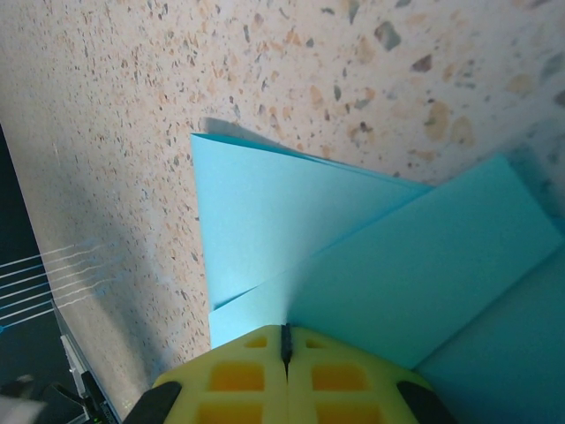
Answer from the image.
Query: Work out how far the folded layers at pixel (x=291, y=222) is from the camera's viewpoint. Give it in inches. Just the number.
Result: 3.2
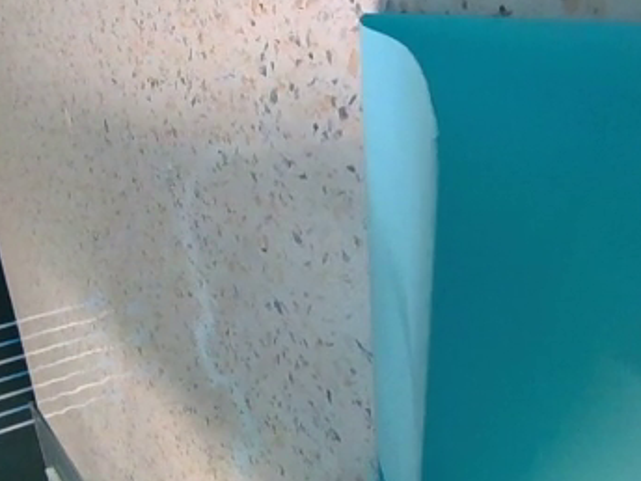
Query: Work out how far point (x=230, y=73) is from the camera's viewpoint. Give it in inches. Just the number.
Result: 7.8
